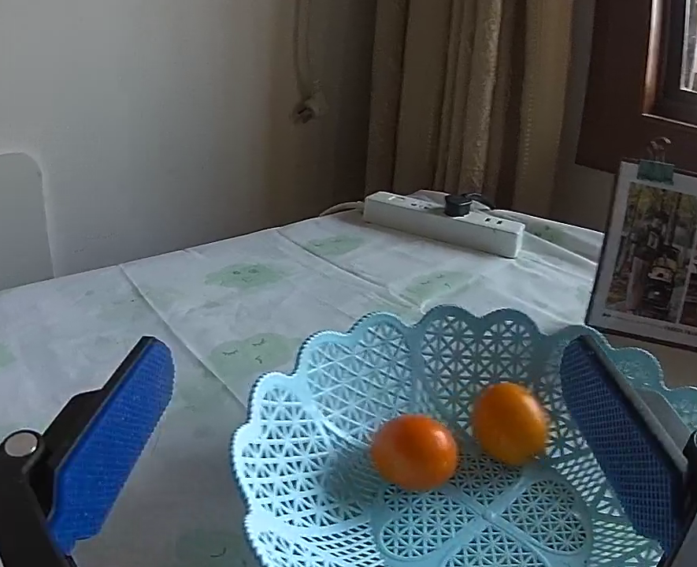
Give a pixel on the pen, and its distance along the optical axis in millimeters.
pen not visible
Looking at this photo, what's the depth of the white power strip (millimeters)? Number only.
524
